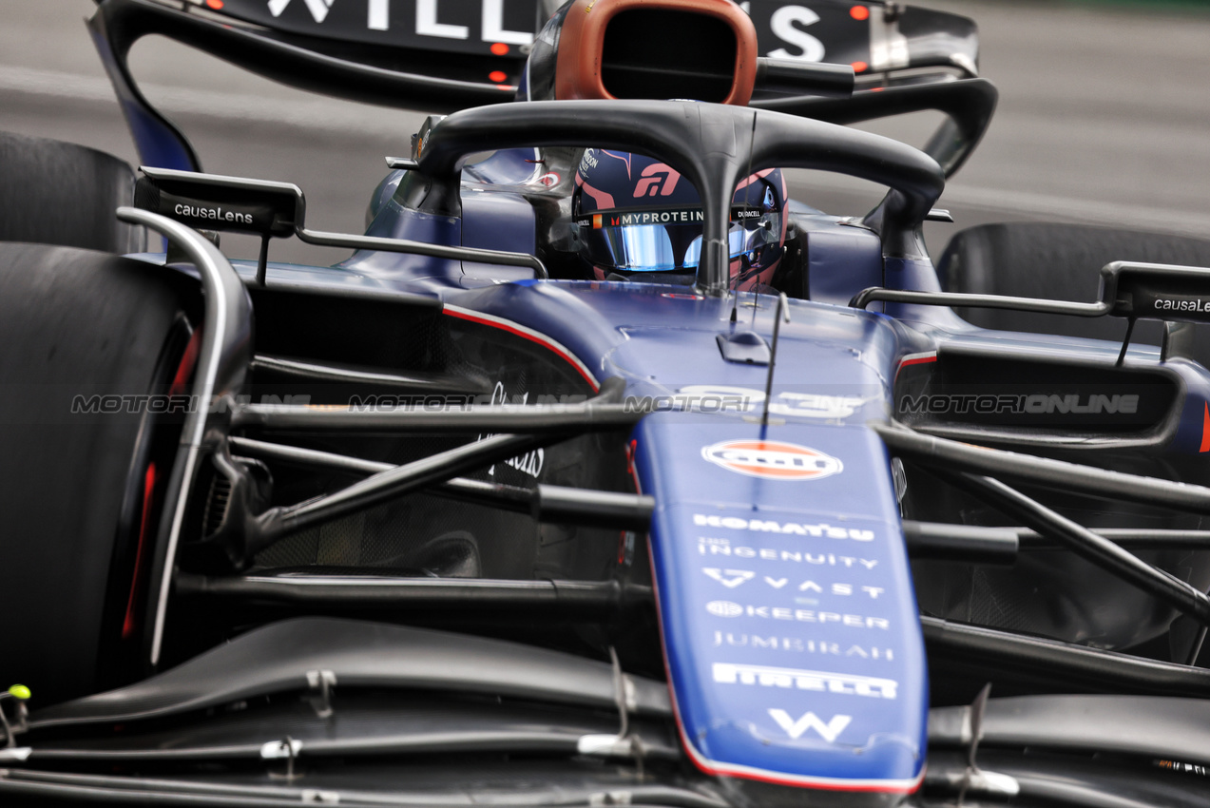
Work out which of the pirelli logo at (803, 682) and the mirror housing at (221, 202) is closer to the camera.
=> the pirelli logo
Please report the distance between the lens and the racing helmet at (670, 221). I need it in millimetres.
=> around 2338 millimetres
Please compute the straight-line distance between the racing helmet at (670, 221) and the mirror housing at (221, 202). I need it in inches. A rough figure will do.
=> around 23 inches
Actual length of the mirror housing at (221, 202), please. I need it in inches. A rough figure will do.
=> around 8 inches
